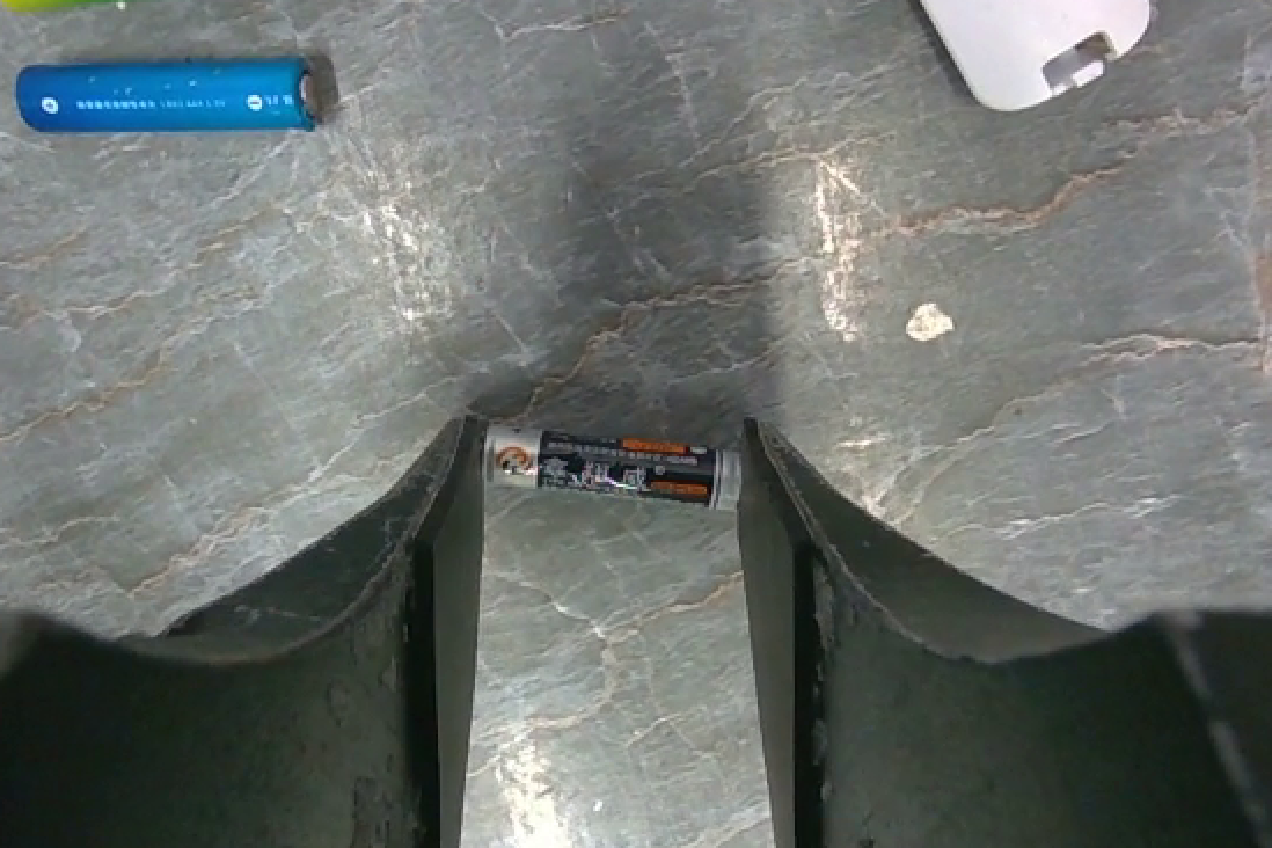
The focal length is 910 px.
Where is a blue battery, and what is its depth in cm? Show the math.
Location: (126, 93)
Opposite edges: (17, 101), (313, 93)
Apparent size = √((313 − 17)² + (101 − 93)²) = 296 px
True size ≈ 4.4 cm
Distance = focal length × true size / apparent size = 910 × 4.4 / 296 = 13.5 cm
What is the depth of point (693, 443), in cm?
15.3
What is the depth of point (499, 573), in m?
0.160
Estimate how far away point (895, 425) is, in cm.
15.1
